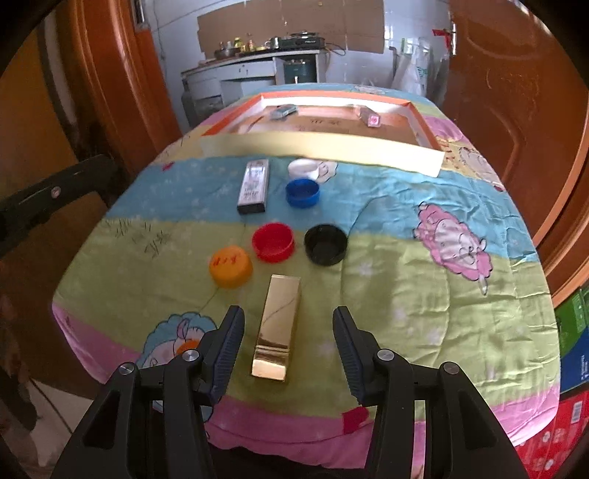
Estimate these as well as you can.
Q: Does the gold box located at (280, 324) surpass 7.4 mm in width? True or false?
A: true
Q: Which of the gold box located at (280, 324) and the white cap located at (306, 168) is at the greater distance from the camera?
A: the white cap
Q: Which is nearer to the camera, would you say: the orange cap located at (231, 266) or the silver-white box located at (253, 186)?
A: the orange cap
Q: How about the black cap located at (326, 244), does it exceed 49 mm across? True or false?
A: false
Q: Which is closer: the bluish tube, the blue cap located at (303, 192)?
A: the blue cap
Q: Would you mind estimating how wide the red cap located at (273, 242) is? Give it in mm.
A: 30 mm
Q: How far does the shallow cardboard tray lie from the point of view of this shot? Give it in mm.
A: 227 mm
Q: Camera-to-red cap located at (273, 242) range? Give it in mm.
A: 166 mm
